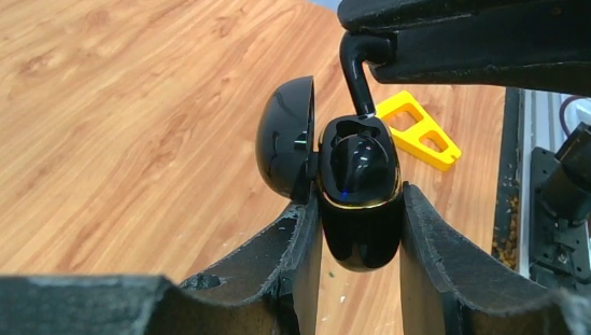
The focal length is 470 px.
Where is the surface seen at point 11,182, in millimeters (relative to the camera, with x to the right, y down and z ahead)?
(-253, 12, 464)

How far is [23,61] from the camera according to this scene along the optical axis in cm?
56.8

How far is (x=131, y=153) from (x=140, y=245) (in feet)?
0.361

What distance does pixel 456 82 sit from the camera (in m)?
0.136

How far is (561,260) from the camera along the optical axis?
0.488 metres

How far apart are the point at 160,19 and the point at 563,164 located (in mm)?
555

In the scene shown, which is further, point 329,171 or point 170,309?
point 329,171

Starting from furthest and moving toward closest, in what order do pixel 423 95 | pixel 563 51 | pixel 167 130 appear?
pixel 423 95, pixel 167 130, pixel 563 51

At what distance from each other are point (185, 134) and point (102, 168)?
90mm

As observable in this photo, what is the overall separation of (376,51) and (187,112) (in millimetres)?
441

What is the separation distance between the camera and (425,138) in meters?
0.586

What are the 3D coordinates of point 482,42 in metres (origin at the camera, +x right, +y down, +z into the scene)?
(0.053, -0.035, 0.123)

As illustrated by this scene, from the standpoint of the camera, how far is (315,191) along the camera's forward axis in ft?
0.417

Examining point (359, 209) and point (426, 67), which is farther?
point (426, 67)

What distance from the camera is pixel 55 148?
497 millimetres

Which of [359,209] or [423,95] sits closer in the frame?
[359,209]

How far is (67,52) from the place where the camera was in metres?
0.591

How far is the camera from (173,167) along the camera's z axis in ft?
1.654

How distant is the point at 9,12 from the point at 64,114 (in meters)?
0.199

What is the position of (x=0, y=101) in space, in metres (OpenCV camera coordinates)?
(-0.300, -0.069, 0.524)

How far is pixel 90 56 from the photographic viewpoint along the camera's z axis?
1.943ft

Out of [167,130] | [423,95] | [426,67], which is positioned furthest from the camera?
[423,95]

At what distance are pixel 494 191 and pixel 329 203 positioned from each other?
0.497 metres
